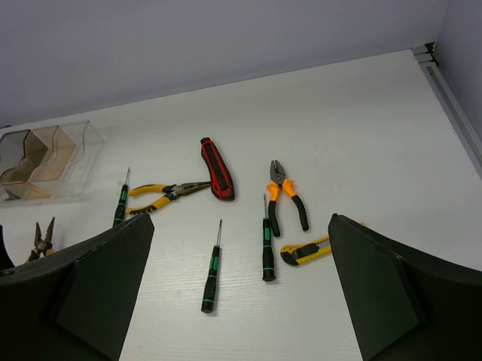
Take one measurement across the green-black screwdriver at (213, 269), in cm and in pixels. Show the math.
Real size ~ 14.6 cm
Opposite edges: (206, 312), (222, 219)
Apparent size = sqrt((222 - 206)**2 + (312 - 219)**2) = 94 px
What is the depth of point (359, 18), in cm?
58.3
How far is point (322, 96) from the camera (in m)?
0.597
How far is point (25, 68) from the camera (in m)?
0.701
